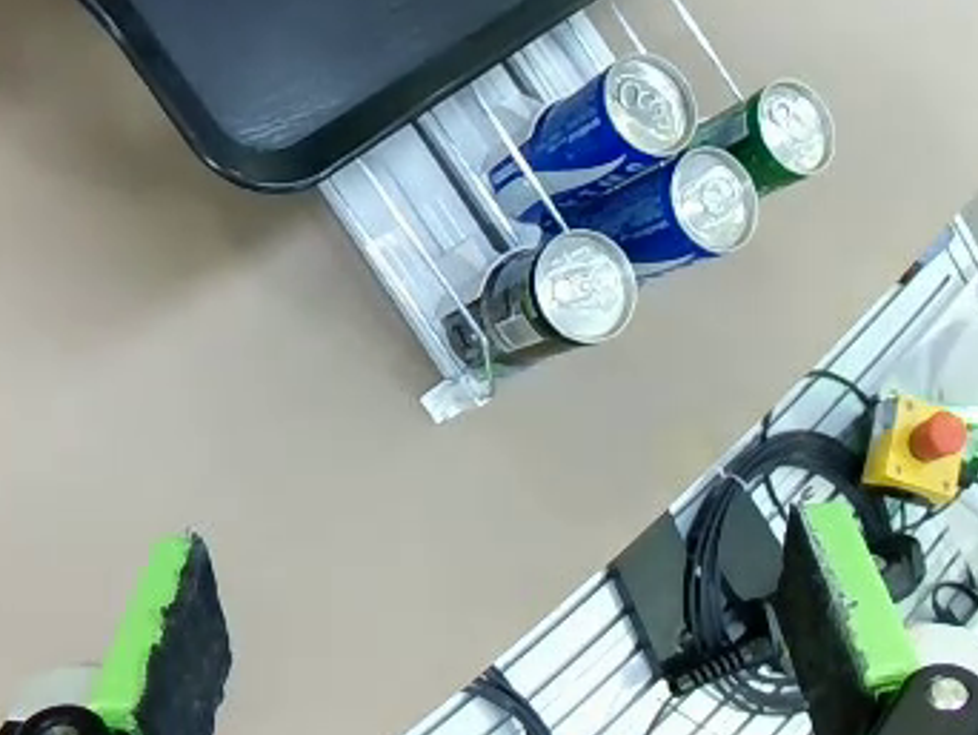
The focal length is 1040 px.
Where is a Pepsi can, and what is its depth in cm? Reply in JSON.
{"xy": [624, 124], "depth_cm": 46.9}
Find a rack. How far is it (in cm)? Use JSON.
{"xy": [418, 210], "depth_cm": 57.2}
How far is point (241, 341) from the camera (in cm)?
52.8
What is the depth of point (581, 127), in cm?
49.3
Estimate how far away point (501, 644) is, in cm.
54.1
